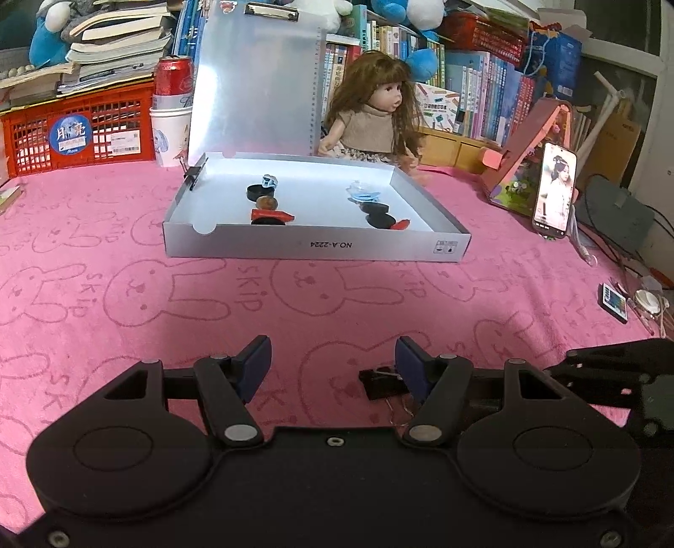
Give a pixel on the white open box, and its distance along the optical axis in inches. Don't guess: give "absent" if it isn't shown.
(316, 249), 10.9 inches

distance camera the black binder clip at (381, 382)
Don't guess: give "absent" if it isn't shown.
6.8 inches.

How much is the distance from the spot at (526, 350) to the spot at (304, 242)?
8.5 inches.

Work out whether the paper cup or the spot at (199, 377) is the more distant one. Don't guess: give "absent" if it isn't shown.
The paper cup.

So how far is the spot at (380, 420) from the spot at (218, 171)?
15.6 inches.

Give the pixel coordinates of a phone. Don't guess: give "absent" if it isn't shown.
(553, 189)

